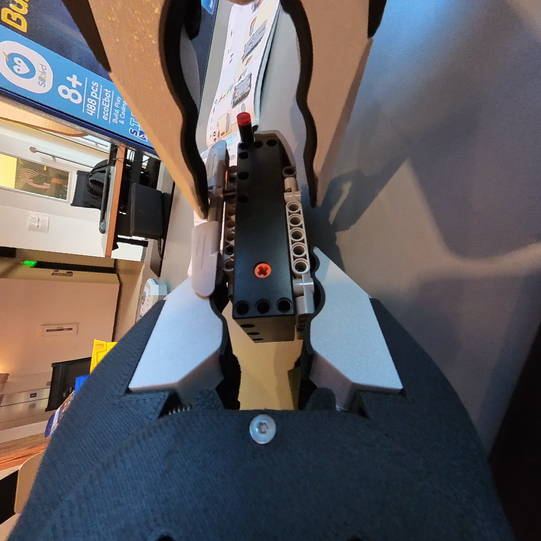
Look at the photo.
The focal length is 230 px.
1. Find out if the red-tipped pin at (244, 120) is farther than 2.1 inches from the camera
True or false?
True
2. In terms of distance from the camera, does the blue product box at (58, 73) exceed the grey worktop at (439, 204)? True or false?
True
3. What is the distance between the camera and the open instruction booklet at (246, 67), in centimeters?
Maybe 24.1 centimeters.
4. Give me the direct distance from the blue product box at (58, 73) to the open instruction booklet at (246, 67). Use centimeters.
approx 22.7 centimeters
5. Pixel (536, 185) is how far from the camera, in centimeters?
It's 7.9 centimeters away.
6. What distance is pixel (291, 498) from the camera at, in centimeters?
4.1 centimeters, roughly.
